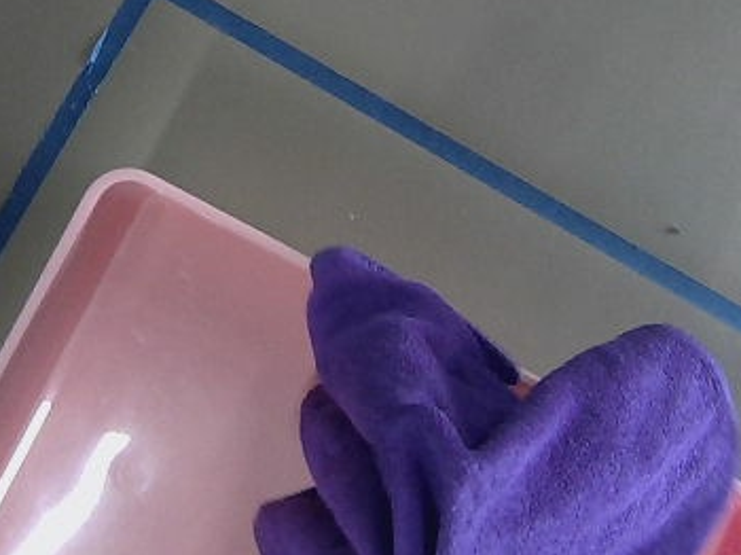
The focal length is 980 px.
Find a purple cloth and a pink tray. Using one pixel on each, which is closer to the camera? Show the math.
Purple cloth: at (475, 511), depth ≈ 22.2 cm
Pink tray: at (79, 532), depth ≈ 40.8 cm
Compare the depths: 22.2 < 40.8
Answer: purple cloth
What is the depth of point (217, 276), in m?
0.416
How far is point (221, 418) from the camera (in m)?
0.416
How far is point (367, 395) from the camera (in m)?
0.236
